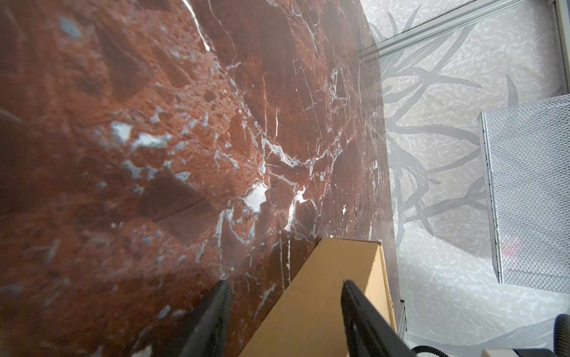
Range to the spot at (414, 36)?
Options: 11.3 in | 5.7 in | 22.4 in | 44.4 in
22.4 in

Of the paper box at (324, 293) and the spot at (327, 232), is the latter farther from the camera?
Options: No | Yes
Yes

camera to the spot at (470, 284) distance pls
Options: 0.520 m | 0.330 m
0.520 m

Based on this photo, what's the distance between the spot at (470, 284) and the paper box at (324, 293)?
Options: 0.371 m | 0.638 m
0.638 m

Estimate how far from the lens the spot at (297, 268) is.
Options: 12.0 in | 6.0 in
6.0 in

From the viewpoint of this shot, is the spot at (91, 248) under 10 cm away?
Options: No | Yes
Yes

